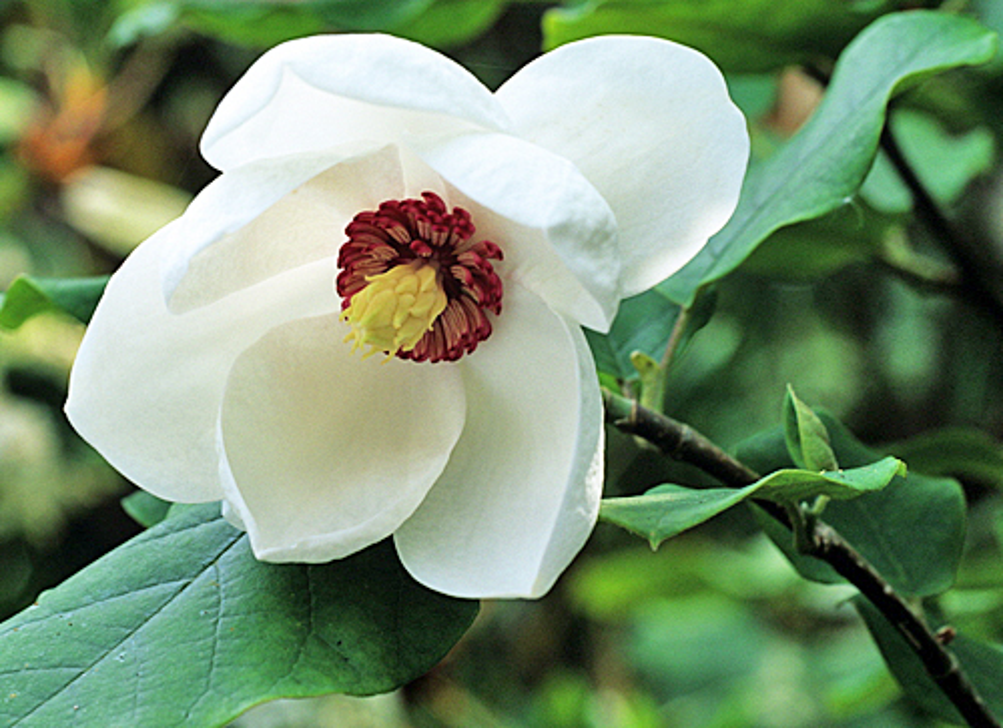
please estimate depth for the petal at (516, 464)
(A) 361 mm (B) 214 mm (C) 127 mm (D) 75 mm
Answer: B
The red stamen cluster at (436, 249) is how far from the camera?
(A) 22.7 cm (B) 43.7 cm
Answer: A
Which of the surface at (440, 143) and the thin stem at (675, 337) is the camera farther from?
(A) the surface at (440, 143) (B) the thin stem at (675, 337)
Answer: B
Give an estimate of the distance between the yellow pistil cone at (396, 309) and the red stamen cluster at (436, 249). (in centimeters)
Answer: 1.5 cm
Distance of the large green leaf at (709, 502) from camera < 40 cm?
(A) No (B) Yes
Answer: B
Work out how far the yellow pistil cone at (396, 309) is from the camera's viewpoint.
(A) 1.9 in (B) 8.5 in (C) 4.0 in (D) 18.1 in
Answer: B
